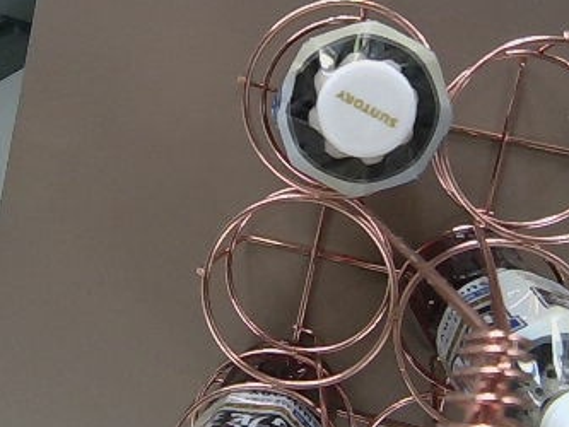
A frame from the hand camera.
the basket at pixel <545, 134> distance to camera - 43.9 centimeters
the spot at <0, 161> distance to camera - 55.8 centimeters
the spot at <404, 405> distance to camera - 45.7 centimeters
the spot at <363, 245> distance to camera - 45.4 centimeters
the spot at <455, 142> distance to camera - 44.5 centimeters
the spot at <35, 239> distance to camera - 47.4 centimeters
